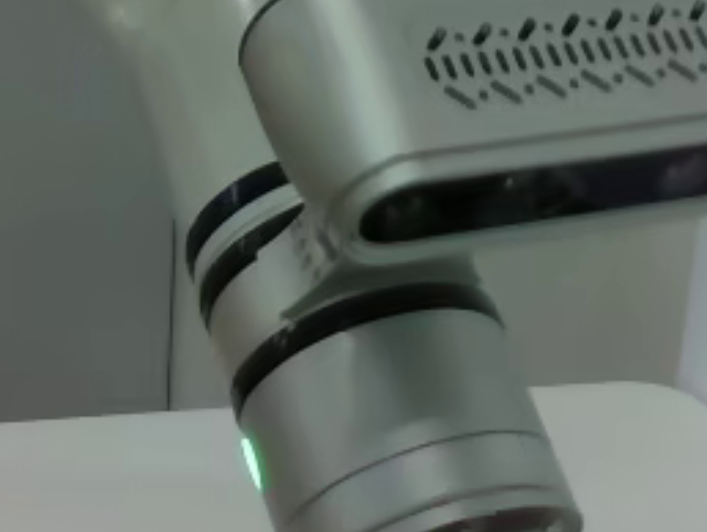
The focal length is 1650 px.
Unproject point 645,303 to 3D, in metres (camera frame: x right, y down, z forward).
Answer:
(0.205, 0.026, 1.171)

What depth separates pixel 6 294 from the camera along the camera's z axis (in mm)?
2072

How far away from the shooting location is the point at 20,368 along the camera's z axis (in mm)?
2109

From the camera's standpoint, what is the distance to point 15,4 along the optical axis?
1960 mm

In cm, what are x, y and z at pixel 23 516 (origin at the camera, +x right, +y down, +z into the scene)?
(-13.3, 10.1, 67.3)

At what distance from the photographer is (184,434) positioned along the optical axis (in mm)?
763

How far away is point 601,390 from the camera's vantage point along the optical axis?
33.74 inches

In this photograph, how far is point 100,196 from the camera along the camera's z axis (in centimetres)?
206.7

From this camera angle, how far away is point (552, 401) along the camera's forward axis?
32.95 inches

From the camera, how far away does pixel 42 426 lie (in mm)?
763

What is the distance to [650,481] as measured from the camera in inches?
29.93
